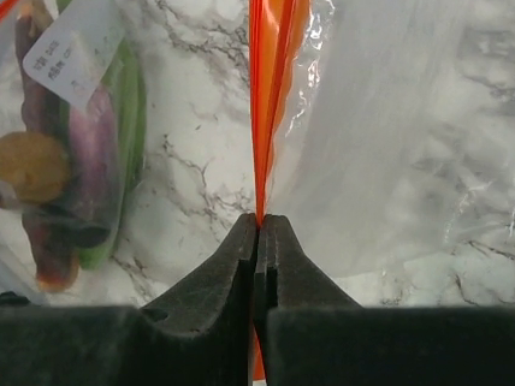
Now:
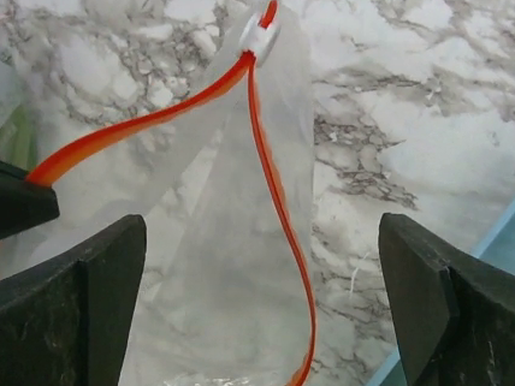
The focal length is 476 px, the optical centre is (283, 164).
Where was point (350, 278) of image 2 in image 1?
[510, 212]
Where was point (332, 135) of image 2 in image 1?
[482, 45]
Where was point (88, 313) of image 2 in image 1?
on the gripper
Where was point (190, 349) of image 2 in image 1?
hidden
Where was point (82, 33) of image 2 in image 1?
out of view
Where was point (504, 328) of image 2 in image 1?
on the gripper
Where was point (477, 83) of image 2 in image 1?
out of view
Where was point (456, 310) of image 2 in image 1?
on the gripper
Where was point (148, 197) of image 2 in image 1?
hidden
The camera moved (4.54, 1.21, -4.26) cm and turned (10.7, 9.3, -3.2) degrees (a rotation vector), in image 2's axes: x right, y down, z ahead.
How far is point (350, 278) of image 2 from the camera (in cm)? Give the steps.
Same point in image 1: (510, 212)
Lens distortion: small
With the camera's turn undone = (510, 212) rotated by (-10.7, -9.3, 3.2) degrees = (422, 309)
Disparity in x = 422 − 350 = 72 px
Pixels from centre = 422 − 283 = 139 px
Depth = (focal length × move right − pixels from centre × move ahead) / disparity = (476 × 4.54 − 139 × (-4.26)) / 72 = (2161.04 − (-592.14)) / 72 = 2753.18 / 72 = 38.2 cm
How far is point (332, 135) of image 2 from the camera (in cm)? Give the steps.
Same point in image 1: (482, 45)
Lens distortion: small
With the camera's turn undone = (482, 45) rotated by (-10.7, -9.3, 3.2) degrees = (396, 148)
Disparity in x = 396 − 332 = 64 px
Pixels from centre = 396 − 283 = 113 px
Depth = (focal length × move right − pixels from centre × move ahead) / disparity = (476 × 4.54 − 113 × (-4.26)) / 64 = (2161.04 − (-481.38)) / 64 = 2642.42 / 64 = 41.3 cm
